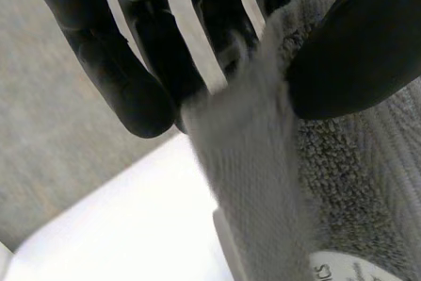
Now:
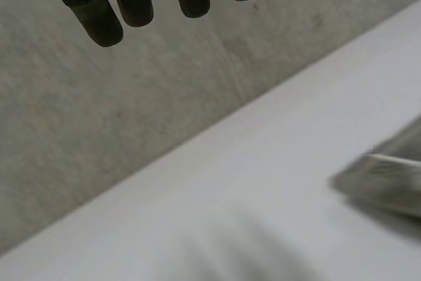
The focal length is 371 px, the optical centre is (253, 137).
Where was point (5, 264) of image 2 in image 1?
[67, 219]
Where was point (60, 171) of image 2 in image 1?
[107, 135]
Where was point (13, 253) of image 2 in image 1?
[72, 210]
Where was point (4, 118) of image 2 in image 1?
[54, 87]
